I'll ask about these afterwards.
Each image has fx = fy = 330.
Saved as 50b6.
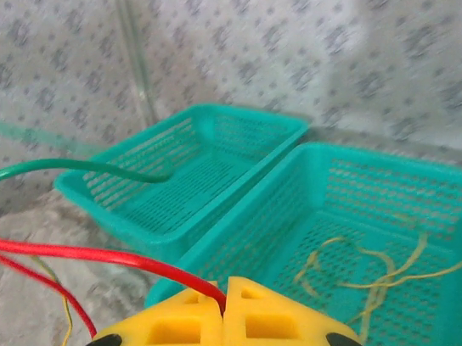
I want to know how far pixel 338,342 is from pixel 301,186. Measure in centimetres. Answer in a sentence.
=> Between pixel 338,342 and pixel 301,186, the distance is 43.3 cm.
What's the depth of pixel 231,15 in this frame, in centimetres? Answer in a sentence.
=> From where the picture was taken, pixel 231,15 is about 60.7 cm away.
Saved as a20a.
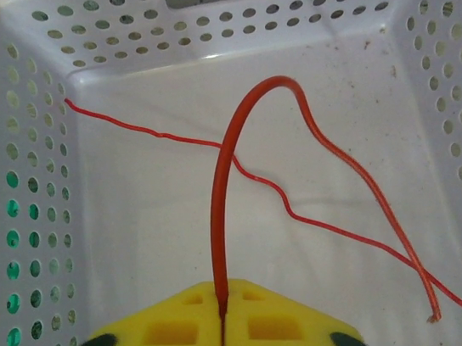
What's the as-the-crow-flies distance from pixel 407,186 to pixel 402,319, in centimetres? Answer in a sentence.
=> Going straight from pixel 407,186 to pixel 402,319 covers 8.0 cm.
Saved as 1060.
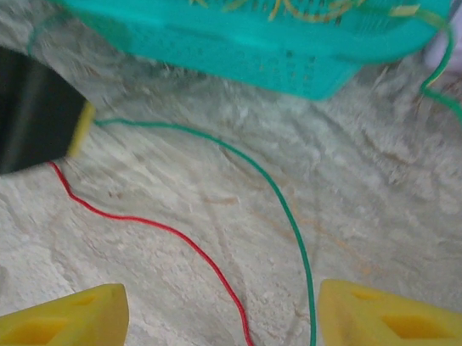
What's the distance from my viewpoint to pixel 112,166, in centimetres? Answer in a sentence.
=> The scene depth at pixel 112,166 is 25.5 cm.
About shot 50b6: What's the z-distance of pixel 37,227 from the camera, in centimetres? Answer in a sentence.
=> Pixel 37,227 appears at a camera distance of 56.2 cm.
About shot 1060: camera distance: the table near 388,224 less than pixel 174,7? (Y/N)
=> N.
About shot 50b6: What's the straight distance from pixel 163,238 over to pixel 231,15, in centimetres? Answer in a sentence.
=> Pixel 163,238 and pixel 231,15 sit about 44.6 cm from each other.
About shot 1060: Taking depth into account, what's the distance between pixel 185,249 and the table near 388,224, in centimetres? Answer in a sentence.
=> A straight line from pixel 185,249 to the table near 388,224 would be 13.5 cm long.
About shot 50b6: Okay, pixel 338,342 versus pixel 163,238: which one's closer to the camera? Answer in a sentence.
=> Measured from the camera, the closer of pixel 338,342 and pixel 163,238 is pixel 338,342.
